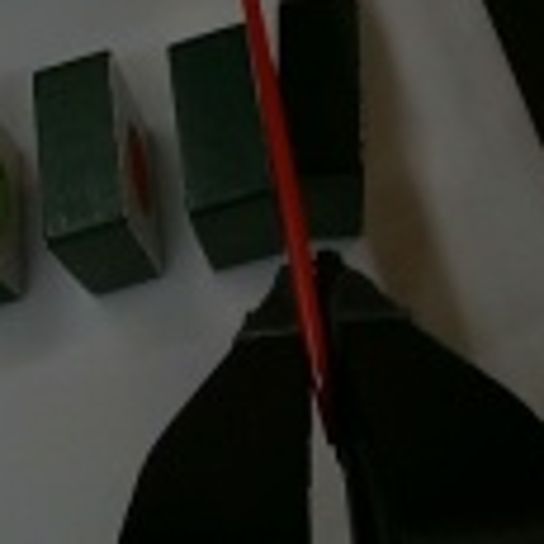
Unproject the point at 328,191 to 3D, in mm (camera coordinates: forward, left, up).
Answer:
(177, -14, 15)

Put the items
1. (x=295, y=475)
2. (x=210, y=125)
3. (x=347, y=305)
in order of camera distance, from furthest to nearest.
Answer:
1. (x=210, y=125)
2. (x=347, y=305)
3. (x=295, y=475)

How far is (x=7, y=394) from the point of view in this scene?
0.669 ft

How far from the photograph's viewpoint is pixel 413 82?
20.6 cm

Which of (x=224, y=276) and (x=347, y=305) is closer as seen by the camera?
(x=347, y=305)

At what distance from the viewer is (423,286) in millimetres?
196

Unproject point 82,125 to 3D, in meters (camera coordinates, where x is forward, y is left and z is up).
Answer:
(0.176, 0.045, 0.027)

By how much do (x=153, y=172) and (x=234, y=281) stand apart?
0.034m

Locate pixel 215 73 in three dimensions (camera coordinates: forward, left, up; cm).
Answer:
(17.5, 1.4, 3.6)

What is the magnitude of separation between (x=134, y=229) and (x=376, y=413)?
0.099m

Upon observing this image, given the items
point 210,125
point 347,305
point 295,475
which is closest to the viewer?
point 295,475

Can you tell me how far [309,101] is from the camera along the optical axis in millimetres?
174

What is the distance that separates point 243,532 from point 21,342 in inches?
5.72

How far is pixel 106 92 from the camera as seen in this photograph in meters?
0.177

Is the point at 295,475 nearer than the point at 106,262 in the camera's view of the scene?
Yes

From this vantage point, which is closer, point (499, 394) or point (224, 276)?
point (499, 394)

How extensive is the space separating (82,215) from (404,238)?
85 mm

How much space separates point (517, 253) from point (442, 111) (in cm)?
3.6

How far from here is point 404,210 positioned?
200 millimetres

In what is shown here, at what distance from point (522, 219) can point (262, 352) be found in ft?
0.379

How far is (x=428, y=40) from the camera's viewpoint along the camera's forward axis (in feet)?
0.681

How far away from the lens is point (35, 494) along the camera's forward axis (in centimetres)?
19.8

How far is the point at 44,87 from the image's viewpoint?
0.587 feet
